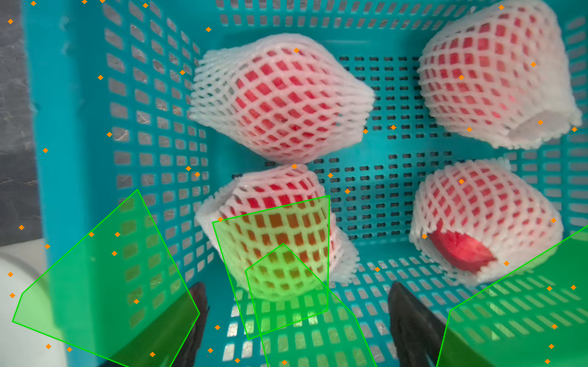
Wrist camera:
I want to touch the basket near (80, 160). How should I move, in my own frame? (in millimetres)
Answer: left: 86 mm, up: 58 mm, forward: 12 mm
